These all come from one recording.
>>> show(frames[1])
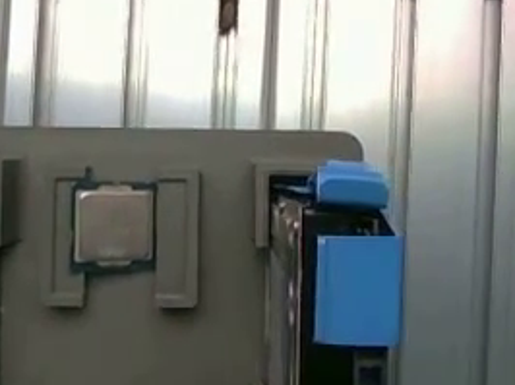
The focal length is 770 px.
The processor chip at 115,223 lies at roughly 0.322 metres from the camera.
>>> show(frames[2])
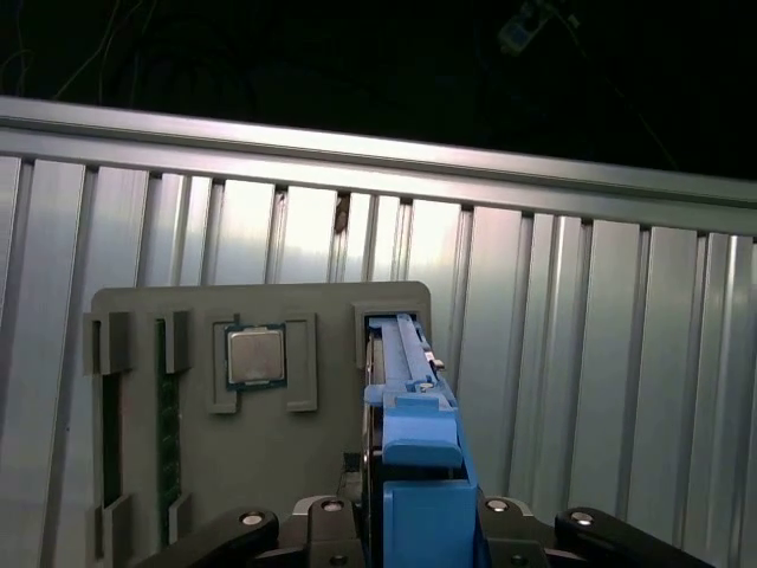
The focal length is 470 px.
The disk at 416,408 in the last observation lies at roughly 0.118 metres from the camera.
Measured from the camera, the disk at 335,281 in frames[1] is 0.181 metres away.
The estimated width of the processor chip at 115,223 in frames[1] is 0.033 metres.
